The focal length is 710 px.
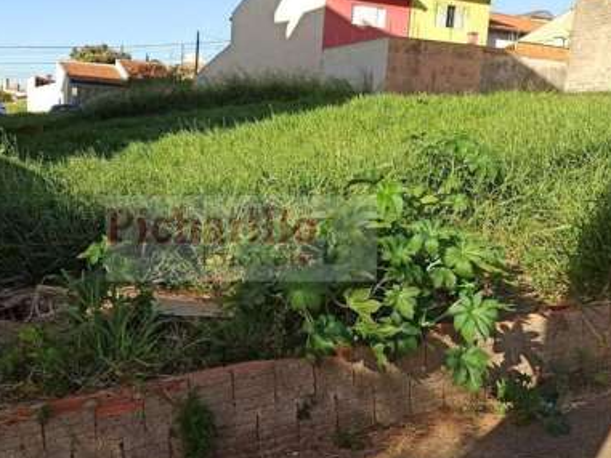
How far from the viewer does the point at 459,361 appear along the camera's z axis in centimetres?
273

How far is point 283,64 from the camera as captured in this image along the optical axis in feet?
86.7

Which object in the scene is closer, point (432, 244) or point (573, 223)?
point (432, 244)

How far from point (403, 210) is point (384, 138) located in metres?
4.57

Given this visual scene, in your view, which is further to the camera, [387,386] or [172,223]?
[172,223]

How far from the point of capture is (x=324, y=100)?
1430 cm

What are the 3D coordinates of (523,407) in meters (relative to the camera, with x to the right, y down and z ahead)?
(0.88, 0.73, 2.96)

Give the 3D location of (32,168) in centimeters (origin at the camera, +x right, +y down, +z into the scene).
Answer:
(-237, -52, 599)

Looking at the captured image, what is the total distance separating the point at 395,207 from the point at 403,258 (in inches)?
8.9

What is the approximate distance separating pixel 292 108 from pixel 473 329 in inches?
430

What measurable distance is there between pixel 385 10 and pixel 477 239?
2856 centimetres

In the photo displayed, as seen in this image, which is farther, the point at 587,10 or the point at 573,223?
the point at 587,10

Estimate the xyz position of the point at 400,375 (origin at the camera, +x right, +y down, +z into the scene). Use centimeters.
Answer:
(38, 59, 287)

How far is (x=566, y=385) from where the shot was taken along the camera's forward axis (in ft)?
10.8

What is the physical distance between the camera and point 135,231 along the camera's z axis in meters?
4.00

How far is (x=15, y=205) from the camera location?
3.86 meters

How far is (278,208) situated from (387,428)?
4.96 feet

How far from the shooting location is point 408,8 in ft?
103

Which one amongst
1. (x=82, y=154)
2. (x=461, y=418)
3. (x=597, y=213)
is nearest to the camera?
(x=461, y=418)

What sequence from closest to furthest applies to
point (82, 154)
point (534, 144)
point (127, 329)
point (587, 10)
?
point (127, 329) → point (534, 144) → point (82, 154) → point (587, 10)

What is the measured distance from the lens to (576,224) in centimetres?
394

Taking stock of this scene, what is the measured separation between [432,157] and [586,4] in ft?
58.3

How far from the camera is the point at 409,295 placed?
2650 millimetres
